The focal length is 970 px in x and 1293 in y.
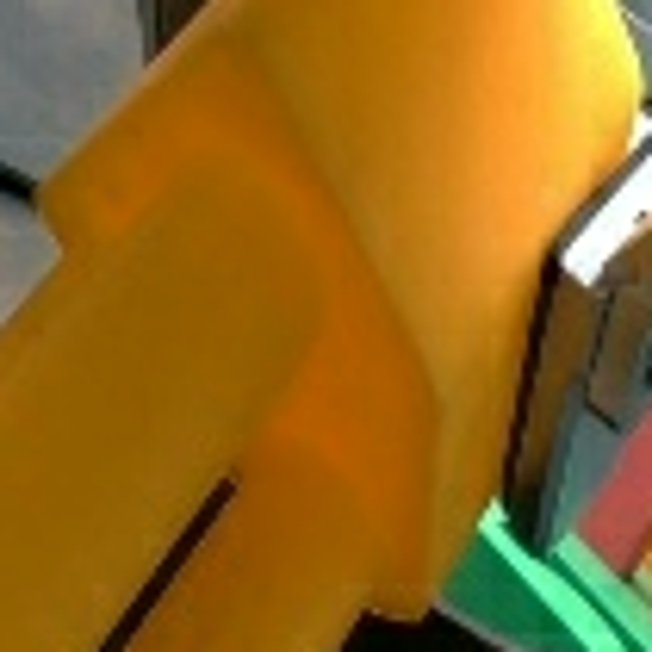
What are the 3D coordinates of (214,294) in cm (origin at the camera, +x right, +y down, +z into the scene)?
(-1.2, -0.2, 10.2)

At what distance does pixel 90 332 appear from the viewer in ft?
0.32

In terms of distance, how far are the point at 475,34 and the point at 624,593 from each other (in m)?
0.25

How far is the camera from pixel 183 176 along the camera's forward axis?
106 millimetres

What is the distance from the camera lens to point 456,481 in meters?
0.12

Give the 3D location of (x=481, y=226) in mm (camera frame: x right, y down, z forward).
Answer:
(18, -8, 113)

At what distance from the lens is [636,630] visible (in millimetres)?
298

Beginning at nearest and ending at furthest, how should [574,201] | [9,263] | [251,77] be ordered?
[251,77], [574,201], [9,263]

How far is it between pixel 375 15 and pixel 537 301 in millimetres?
34

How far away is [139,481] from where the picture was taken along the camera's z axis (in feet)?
0.32

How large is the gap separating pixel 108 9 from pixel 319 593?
15.26 inches

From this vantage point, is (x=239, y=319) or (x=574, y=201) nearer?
(x=239, y=319)

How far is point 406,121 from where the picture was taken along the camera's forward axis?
109 millimetres

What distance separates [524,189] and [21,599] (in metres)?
0.07

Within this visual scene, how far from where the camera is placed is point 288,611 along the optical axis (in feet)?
0.36

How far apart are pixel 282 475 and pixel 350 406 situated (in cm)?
1.1

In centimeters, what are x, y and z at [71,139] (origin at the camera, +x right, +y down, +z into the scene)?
(-10.9, -5.9, 42.3)

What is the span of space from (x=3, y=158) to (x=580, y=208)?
1.015 ft

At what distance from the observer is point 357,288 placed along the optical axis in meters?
0.11

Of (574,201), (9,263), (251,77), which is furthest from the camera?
(9,263)

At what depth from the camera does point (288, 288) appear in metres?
0.11

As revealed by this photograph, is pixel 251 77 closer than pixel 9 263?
Yes
